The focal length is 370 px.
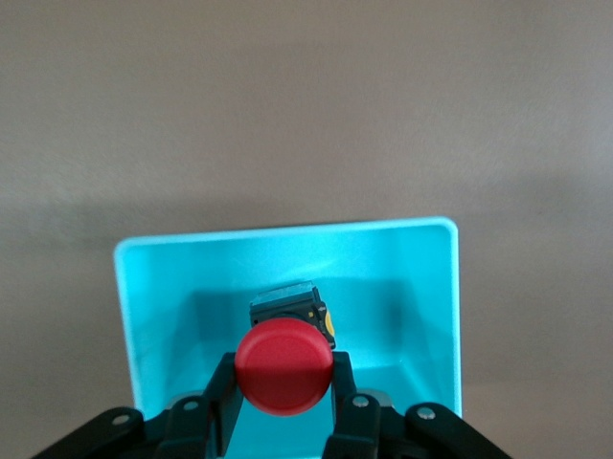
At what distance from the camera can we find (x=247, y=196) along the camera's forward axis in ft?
0.72

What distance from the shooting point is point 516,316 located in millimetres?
233

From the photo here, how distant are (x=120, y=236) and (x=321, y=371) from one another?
0.15m

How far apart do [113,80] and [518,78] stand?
23.5 cm

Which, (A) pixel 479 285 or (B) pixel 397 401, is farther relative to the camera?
(A) pixel 479 285

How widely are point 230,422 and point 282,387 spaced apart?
0.02 metres

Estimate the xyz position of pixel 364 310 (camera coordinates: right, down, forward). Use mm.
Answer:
(34, 48, 231)

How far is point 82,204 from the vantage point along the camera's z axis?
0.718ft

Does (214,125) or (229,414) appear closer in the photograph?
(229,414)

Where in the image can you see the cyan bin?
(288, 234)

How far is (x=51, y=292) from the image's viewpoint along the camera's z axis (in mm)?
225

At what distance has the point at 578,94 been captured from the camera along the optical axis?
217 millimetres

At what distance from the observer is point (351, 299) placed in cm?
23.0

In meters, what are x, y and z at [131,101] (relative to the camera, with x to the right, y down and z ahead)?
(-0.102, -0.076, 0.212)

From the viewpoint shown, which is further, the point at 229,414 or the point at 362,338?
the point at 362,338

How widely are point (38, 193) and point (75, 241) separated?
35 mm

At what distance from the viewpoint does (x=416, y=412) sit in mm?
109

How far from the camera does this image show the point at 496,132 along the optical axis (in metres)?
0.22

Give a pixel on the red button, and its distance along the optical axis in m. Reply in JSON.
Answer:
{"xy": [284, 365], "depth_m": 0.142}
